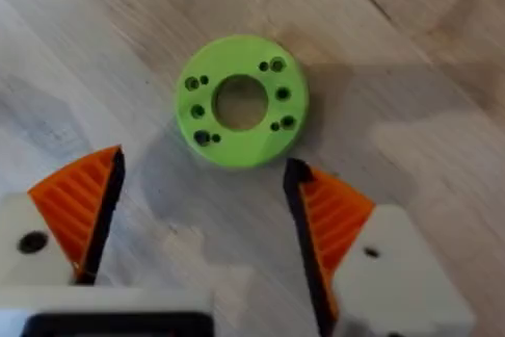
For a 8.4 inches opening, is the green disc at x=240, y=55 narrow enough?
1. Yes
2. No
-> 1. Yes
How far is the green disc at x=240, y=55 from me, looking through this camera?
1. 10 inches
2. 5 inches
3. 3 inches
-> 1. 10 inches
